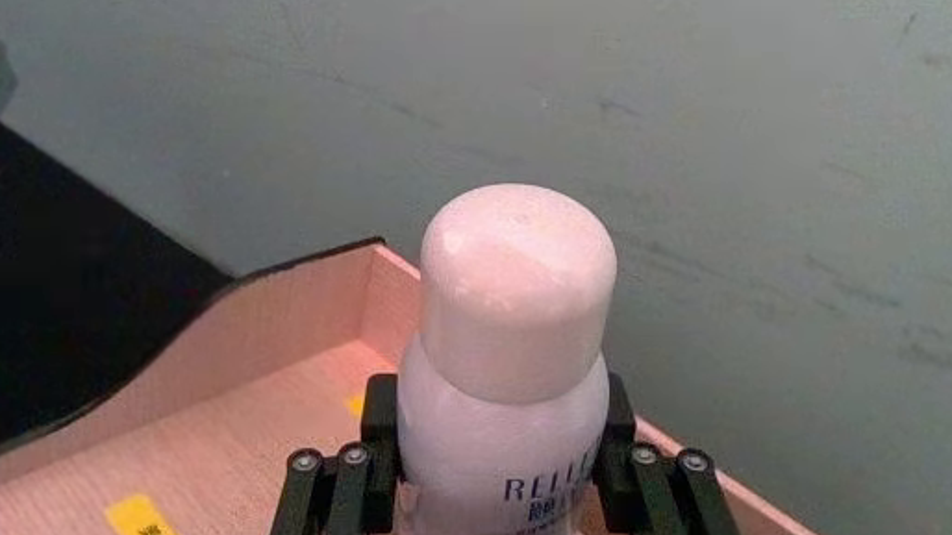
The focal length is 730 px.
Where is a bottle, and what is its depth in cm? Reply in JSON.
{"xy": [504, 374], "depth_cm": 12.3}
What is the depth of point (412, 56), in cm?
40.9
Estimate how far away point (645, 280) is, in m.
0.355
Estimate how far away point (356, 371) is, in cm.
34.7
